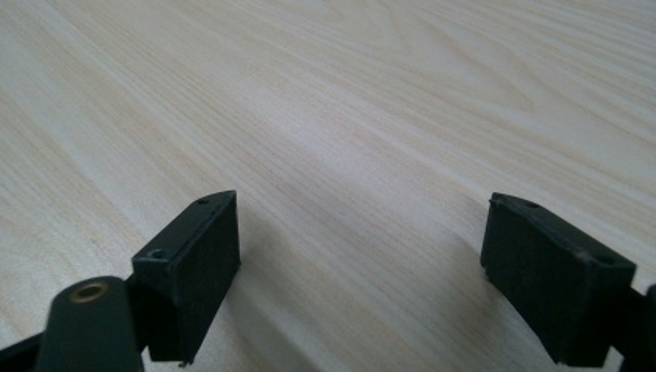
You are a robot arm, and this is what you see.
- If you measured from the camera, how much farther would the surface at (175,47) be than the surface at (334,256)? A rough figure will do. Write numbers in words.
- five centimetres
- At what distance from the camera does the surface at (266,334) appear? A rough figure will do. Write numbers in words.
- nine centimetres
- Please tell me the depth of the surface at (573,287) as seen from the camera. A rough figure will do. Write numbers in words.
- six centimetres
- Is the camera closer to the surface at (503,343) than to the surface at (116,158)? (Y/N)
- Y
